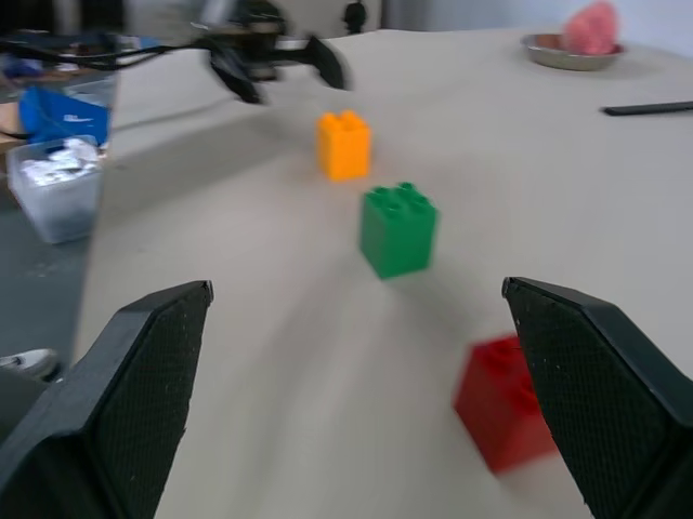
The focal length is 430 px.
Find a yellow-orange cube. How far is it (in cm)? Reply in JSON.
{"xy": [342, 134], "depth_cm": 30.4}
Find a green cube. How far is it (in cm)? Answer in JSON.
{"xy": [397, 216], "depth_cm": 21.7}
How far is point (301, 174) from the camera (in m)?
0.33
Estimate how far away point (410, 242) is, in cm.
22.6
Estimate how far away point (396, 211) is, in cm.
21.6
